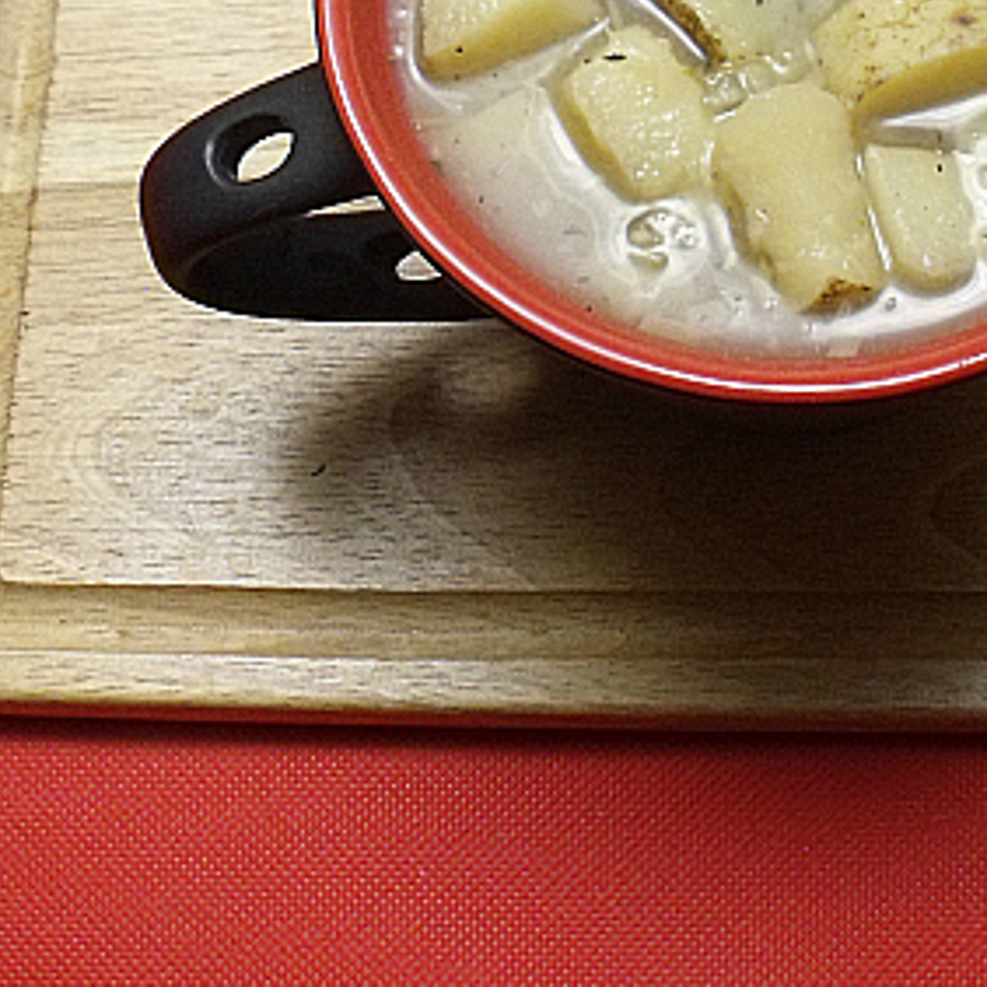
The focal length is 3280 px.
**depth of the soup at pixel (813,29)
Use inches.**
20.0 in

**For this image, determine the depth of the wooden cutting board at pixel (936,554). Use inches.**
22.0 in

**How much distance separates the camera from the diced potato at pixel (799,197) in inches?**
19.3 in

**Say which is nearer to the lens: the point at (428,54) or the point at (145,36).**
The point at (428,54)

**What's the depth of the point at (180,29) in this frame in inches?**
23.0 in

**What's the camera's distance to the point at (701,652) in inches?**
21.7 in

